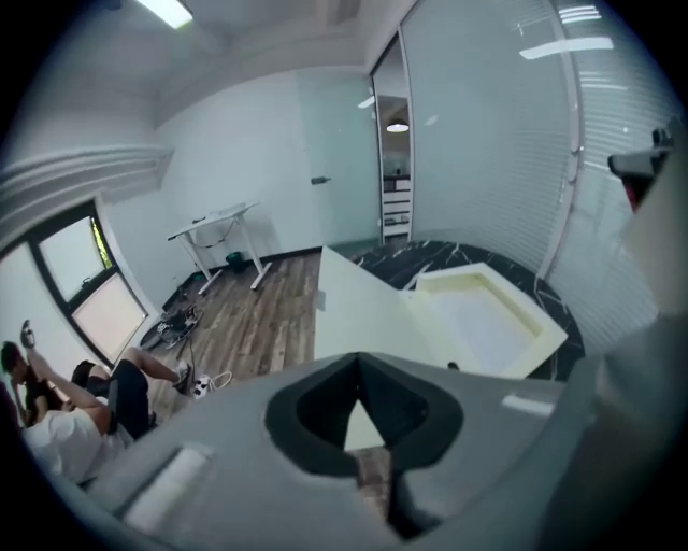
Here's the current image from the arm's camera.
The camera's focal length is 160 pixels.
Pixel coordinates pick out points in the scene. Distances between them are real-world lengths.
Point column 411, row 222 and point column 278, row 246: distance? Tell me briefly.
roughly 1.79 metres

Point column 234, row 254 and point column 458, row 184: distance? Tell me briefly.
roughly 2.73 metres

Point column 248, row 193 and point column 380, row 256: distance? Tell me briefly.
roughly 2.04 metres

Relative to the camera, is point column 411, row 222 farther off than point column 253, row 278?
no

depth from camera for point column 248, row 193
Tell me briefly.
That's 1.78 metres.

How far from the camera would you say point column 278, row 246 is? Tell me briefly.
2.23 metres or so.

